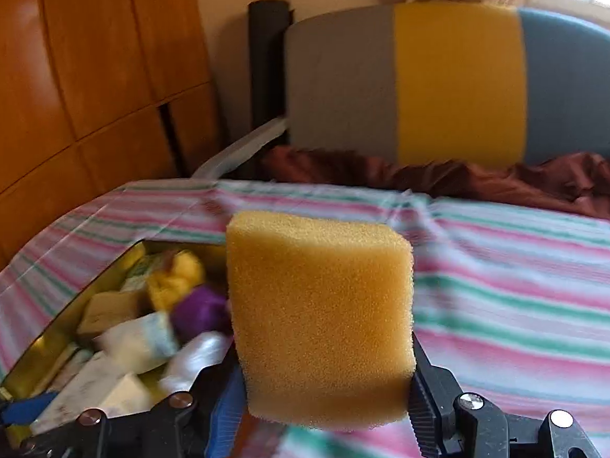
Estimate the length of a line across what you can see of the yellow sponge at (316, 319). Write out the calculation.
Real size ≈ 5.2 cm
Opposite edges: (232, 321), (412, 317)
Apparent size = √((412 − 232)² + (321 − 317)²) = 180 px
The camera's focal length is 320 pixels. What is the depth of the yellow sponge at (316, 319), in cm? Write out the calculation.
Distance = focal length × real size / apparent size = 320 × 5.2 / 180 = 9.2 cm
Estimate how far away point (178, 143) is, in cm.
113.6
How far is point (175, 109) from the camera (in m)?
1.09
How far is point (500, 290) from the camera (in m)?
0.27
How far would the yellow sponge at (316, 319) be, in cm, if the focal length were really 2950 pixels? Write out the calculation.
Distance = focal length × real size / apparent size = 2950 × 5.2 / 180 = 85.2 cm
